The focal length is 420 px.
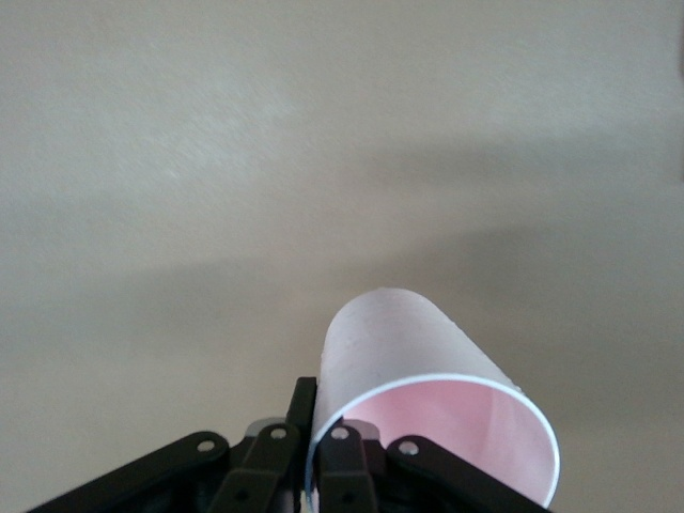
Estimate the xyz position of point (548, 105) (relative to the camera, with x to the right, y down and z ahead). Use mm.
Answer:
(170, -130, 343)

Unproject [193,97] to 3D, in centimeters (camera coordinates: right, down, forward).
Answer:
(-12.4, -13.3, 33.6)

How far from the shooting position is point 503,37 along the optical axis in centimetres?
32.9

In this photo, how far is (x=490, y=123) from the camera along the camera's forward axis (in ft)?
1.134

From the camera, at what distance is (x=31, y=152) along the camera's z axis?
1.131ft

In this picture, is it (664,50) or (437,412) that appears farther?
(664,50)

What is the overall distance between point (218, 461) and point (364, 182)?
0.281 m

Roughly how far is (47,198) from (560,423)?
20.90 inches

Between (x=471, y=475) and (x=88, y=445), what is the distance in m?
0.454

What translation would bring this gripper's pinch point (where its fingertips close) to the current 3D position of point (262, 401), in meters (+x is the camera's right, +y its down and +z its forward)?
(-0.072, 0.076, 0.244)

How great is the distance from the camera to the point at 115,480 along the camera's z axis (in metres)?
0.095

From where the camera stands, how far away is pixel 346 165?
352 mm

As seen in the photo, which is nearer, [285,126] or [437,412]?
[437,412]

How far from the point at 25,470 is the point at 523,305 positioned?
52.8 centimetres

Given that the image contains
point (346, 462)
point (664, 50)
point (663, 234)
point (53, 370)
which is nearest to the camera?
point (346, 462)

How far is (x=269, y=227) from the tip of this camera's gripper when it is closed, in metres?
0.227

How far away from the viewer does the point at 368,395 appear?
0.110 meters

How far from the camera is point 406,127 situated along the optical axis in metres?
0.345

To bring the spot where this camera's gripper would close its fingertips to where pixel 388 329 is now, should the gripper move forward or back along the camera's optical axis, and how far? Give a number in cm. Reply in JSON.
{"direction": "back", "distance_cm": 2.1}

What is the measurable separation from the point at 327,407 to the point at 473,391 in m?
0.072

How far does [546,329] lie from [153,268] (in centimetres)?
37.1

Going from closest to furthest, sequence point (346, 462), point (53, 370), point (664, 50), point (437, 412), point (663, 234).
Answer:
point (346, 462)
point (437, 412)
point (664, 50)
point (663, 234)
point (53, 370)

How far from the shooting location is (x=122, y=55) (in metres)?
0.327

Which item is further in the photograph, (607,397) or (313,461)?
(607,397)

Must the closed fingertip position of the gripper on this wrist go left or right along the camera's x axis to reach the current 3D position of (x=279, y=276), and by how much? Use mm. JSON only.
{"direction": "left", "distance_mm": 49}

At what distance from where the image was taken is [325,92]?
0.337m

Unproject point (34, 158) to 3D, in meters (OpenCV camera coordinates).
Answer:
(-0.262, -0.086, 0.346)
